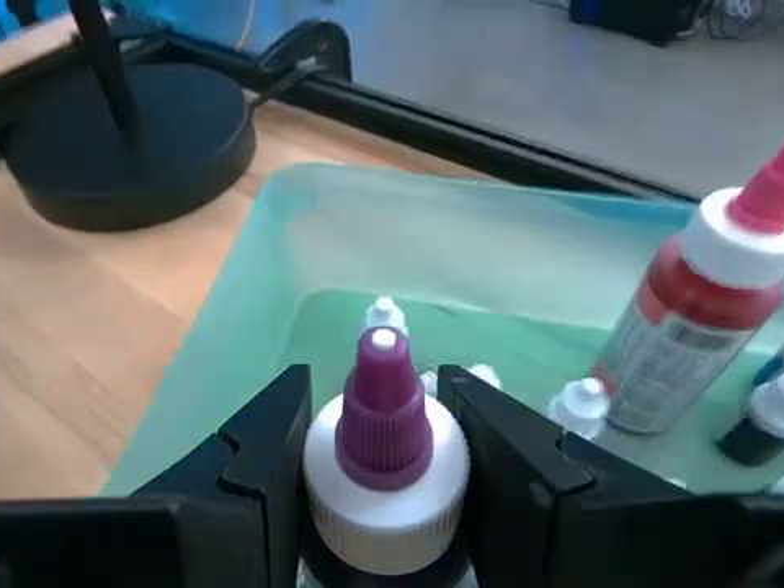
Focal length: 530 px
<question>In a depth visualization where nearer surfaces are drawn brighter, which would appear brighter, the purple cap at <383, 433> or the white cap at <579, 407>?</question>
<answer>The purple cap</answer>
<question>To avoid crossing, the arm entering from the image's right edge should take which object, the white cap at <579, 407> or the purple cap at <383, 433>?</question>
<answer>The white cap</answer>
<question>For a person facing the camera, which one is on their right, the white cap at <579, 407> or the purple cap at <383, 433>?</question>
<answer>The purple cap</answer>
<question>If the camera moved only as far as the white cap at <579, 407> is away, would it still fall short of the purple cap at <383, 433>?</question>
<answer>No</answer>
